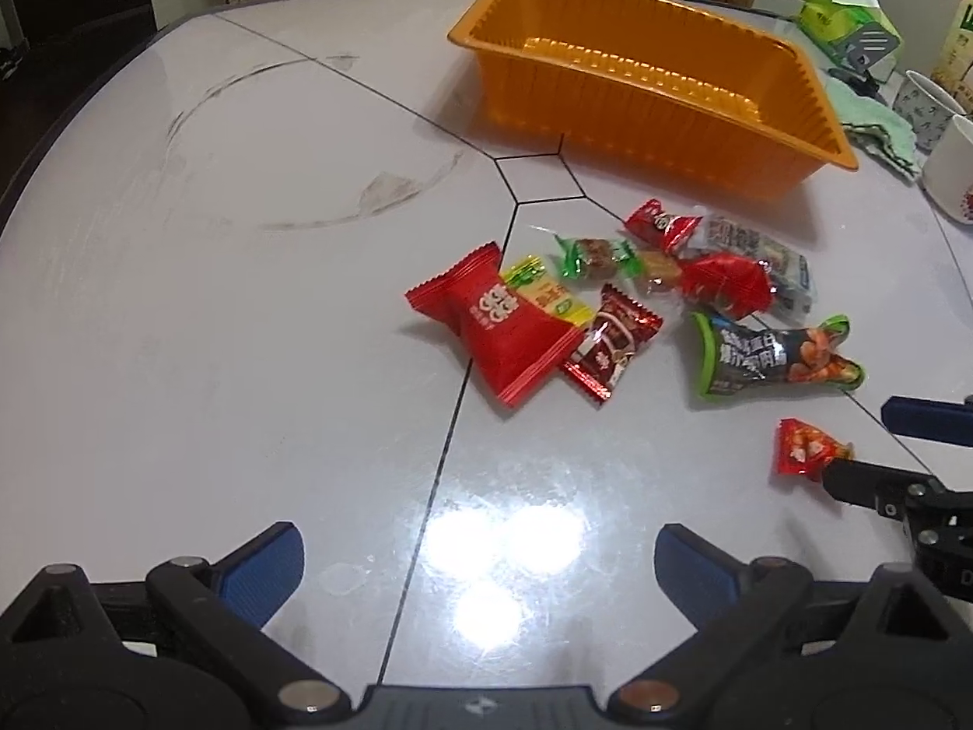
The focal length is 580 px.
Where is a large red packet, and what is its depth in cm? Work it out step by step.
Position in the image: (495, 332)
Endpoints: (451, 268), (549, 377)
Span in the image = sqrt((549 - 451)**2 + (377 - 268)**2) = 147 px
True span ~ 6.5 cm
Distance from the camera = focal length * true span / span in the image = 580 * 6.5 / 147 = 25.6 cm
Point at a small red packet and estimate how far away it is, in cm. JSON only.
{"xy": [806, 447], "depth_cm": 24.4}
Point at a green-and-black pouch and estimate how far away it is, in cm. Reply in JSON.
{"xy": [768, 359], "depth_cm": 26.0}
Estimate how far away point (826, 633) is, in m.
0.081
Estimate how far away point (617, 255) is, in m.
0.290
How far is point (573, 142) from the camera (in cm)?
37.0
